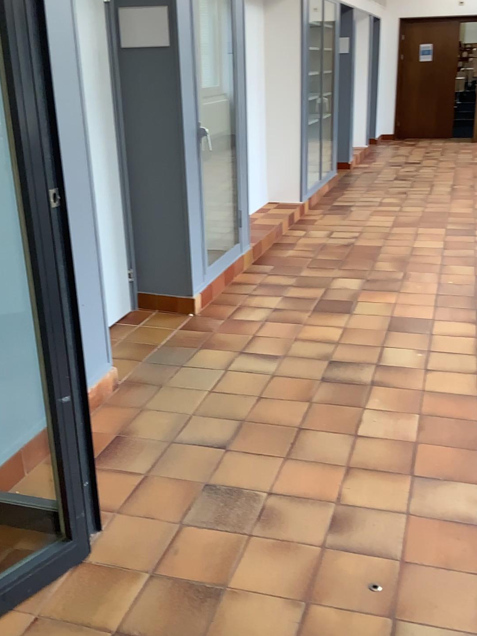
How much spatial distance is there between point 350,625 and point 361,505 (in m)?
0.59

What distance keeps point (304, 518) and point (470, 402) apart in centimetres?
119

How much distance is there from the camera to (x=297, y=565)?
223 cm

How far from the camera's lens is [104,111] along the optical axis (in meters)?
4.15

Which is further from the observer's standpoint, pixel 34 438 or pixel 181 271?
pixel 181 271

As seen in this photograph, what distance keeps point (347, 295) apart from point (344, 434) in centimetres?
182

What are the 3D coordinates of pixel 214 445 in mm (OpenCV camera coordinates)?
(-99, 528, 2951)

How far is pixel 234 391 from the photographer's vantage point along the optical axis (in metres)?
3.43

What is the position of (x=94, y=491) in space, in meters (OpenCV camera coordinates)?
(-0.52, 0.63, 2.59)

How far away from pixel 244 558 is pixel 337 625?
399 mm

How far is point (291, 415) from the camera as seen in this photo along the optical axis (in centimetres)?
319

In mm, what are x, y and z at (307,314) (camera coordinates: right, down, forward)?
(429, -18, 4379)

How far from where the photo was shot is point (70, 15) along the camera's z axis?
9.62 ft

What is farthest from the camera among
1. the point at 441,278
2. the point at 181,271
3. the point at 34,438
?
the point at 441,278

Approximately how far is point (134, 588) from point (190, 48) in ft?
10.1

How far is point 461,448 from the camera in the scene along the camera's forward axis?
2.86m

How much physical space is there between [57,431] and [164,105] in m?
2.55

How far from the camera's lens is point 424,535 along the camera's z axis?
235 centimetres

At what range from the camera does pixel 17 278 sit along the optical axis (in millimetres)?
2674

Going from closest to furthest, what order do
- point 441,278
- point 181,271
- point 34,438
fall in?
point 34,438 < point 181,271 < point 441,278

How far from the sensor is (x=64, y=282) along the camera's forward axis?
2130 millimetres
